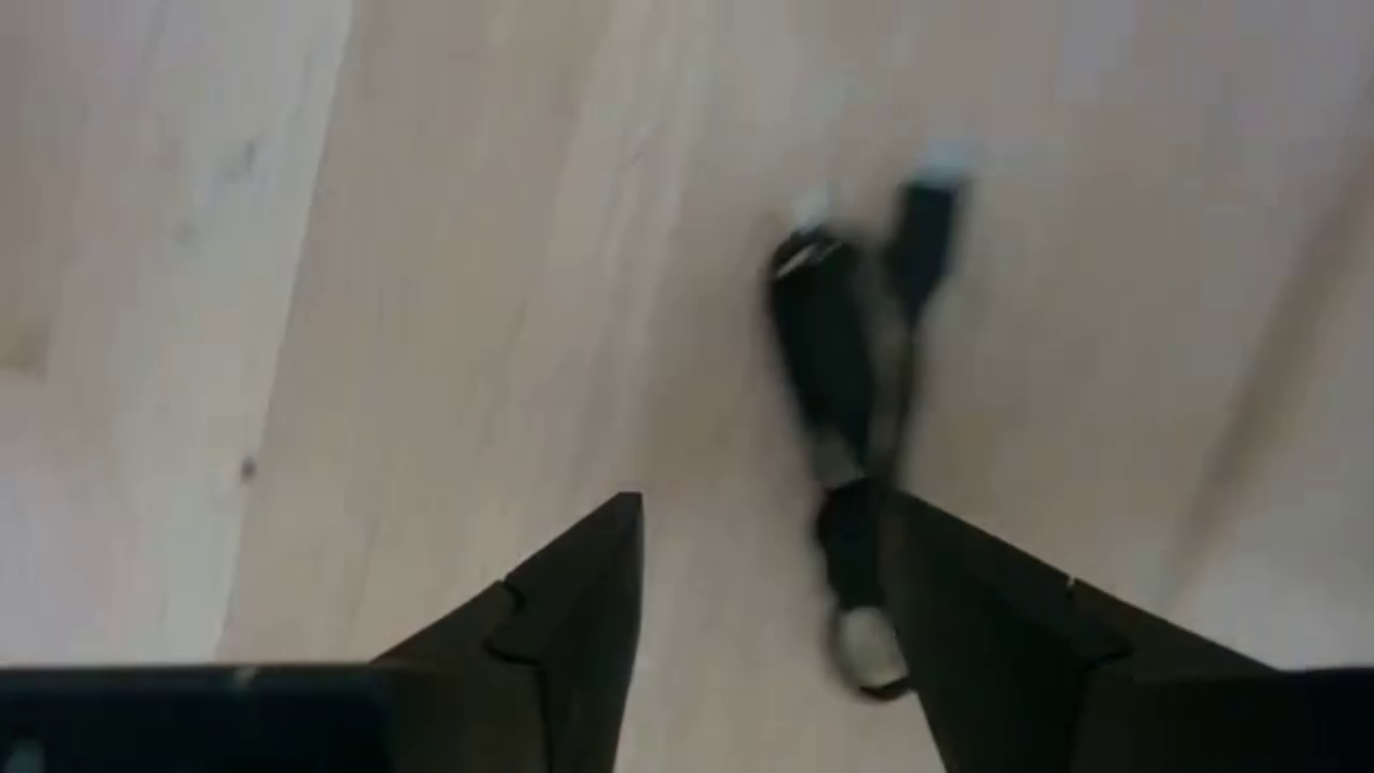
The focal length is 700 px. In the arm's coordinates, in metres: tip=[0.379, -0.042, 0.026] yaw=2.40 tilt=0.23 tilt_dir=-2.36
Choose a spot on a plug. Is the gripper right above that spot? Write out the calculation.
Plug: pixel (844, 359)
Where the gripper would land: (741, 467)
Gap right in the image ≈ 0.018 m
Gap up in the image ≈ 0.023 m
Image right, in the arm's axes = (cos(yaw), sin(yaw)) = (cos(2.40), sin(2.40)) = (-0.737, 0.675)
Image up, in the arm's axes = (-sin(yaw), cos(yaw)) = (-0.675, -0.737)
Move = gap right × image right + gap up × image up = 0.018 × (-0.737, 0.675) + 0.023 × (-0.675, -0.737) = (-0.029, -0.005) m
Goal = tip + move = (0.379, -0.042) + (-0.029, -0.005) = (0.350, -0.047) m
Length of the move = √((-0.029)² + (-0.005)²) = 0.029 m
Lined up (within 0.02 m)? 0.029 ≥ 0.02, so no
